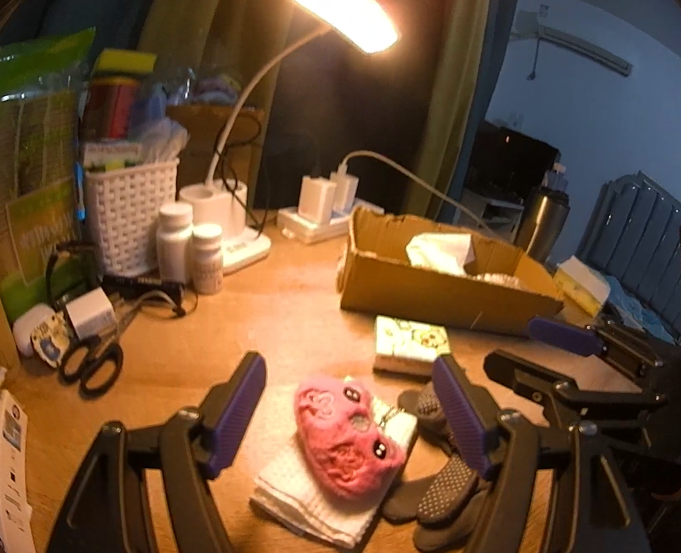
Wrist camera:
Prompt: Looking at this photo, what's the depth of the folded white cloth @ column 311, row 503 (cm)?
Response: Roughly 11.4 cm.

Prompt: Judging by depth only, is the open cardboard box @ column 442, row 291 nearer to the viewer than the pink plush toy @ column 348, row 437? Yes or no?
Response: No.

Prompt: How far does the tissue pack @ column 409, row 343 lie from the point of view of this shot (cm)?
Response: Roughly 22.2 cm.

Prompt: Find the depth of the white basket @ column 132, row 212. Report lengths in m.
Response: Roughly 0.213 m.

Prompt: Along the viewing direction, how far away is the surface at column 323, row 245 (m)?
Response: Roughly 0.397 m.

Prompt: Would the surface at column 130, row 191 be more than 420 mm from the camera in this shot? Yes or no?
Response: No.

